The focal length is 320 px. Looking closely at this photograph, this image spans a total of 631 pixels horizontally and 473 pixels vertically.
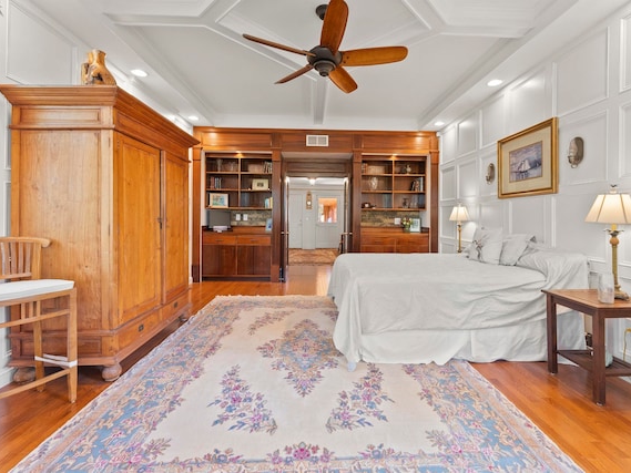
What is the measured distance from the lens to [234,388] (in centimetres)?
206

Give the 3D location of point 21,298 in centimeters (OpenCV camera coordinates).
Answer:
(-161, 34, 177)

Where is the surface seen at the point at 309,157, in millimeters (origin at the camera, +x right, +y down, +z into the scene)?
(-108, -1616, 6496)

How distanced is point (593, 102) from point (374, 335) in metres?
2.57

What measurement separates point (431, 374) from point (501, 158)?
2812 millimetres

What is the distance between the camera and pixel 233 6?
254cm

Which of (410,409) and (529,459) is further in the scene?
(410,409)

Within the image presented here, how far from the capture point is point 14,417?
1.80 metres

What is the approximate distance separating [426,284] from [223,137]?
15.3 feet

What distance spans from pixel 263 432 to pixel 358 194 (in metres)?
4.72

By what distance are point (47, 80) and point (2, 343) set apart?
6.44 feet

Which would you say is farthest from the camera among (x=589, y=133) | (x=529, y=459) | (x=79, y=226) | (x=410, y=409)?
(x=589, y=133)

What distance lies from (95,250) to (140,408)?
1.06 metres

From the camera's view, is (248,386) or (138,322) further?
(138,322)

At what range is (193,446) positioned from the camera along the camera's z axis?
1.53m

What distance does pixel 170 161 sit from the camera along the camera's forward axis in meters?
3.05

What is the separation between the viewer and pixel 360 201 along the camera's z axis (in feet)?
19.3

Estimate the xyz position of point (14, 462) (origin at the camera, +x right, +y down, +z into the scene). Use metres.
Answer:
(-1.35, 1.02, 1.45)

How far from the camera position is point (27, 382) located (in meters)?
2.13

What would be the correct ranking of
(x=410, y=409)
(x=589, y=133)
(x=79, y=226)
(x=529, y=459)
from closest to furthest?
1. (x=529, y=459)
2. (x=410, y=409)
3. (x=79, y=226)
4. (x=589, y=133)

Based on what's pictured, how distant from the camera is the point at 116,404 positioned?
6.17 feet

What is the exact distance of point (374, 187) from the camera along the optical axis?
254 inches

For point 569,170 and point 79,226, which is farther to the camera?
point 569,170
